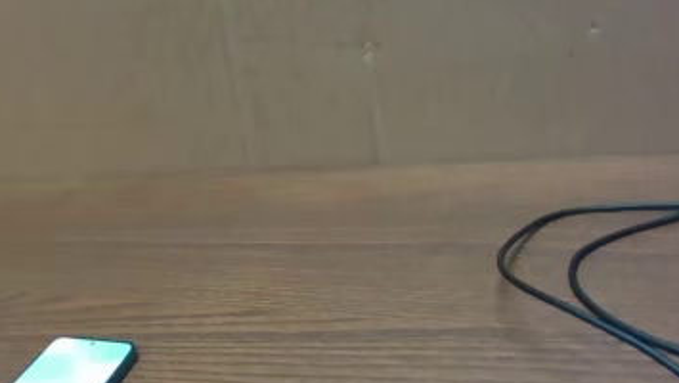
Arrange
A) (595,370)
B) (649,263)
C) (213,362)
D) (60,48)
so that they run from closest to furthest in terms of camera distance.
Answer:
1. (595,370)
2. (213,362)
3. (649,263)
4. (60,48)

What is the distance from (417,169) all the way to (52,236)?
1.257 ft

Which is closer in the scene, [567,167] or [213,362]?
[213,362]

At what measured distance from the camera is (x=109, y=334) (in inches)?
17.47

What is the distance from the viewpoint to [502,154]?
625mm

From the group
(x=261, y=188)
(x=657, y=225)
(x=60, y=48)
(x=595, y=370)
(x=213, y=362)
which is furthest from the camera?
(x=60, y=48)

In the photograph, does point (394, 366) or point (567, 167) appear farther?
point (567, 167)

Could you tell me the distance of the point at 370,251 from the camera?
1.653ft

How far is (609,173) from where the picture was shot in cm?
57.0

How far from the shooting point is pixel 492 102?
0.606 metres

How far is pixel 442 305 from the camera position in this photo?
1.410 feet

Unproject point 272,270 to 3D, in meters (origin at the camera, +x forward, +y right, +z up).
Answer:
(0.498, -0.055, -0.064)

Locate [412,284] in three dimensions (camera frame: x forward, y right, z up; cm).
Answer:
(45.8, 5.0, -6.6)

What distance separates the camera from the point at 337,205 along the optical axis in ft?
1.927

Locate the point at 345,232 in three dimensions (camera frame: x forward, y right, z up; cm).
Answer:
(53.9, 0.3, -3.5)

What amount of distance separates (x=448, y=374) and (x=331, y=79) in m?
0.349

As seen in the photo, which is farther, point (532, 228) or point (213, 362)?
point (532, 228)

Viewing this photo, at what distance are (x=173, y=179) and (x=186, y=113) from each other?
0.080 m

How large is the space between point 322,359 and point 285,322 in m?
0.048

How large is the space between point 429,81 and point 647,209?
0.214 meters

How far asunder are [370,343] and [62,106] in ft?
1.748

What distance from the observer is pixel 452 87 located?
61.0cm

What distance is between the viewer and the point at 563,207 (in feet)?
1.726
